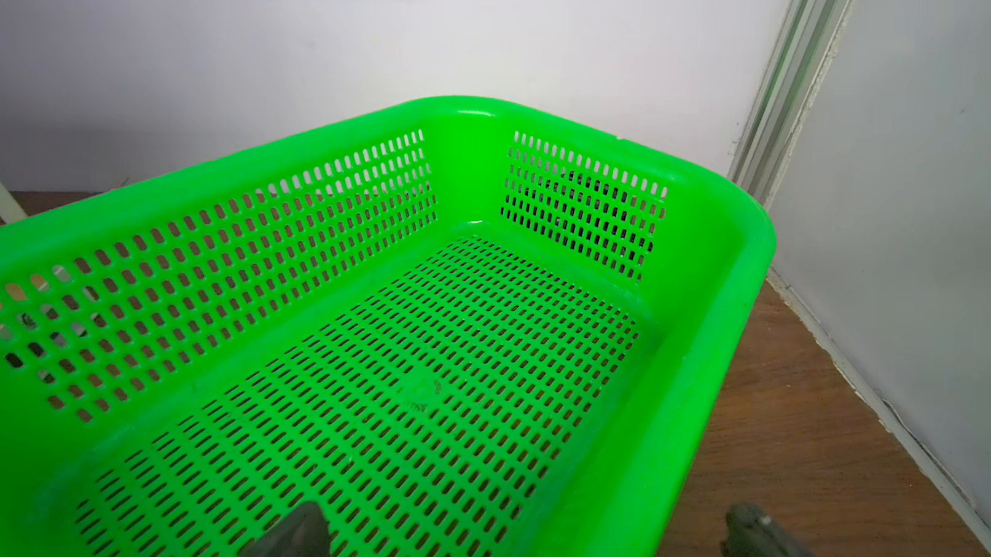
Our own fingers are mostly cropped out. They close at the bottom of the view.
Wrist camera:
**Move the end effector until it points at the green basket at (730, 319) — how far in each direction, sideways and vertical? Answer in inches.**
3.3 right, 0.2 up

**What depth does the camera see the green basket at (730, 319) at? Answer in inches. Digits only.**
6.7

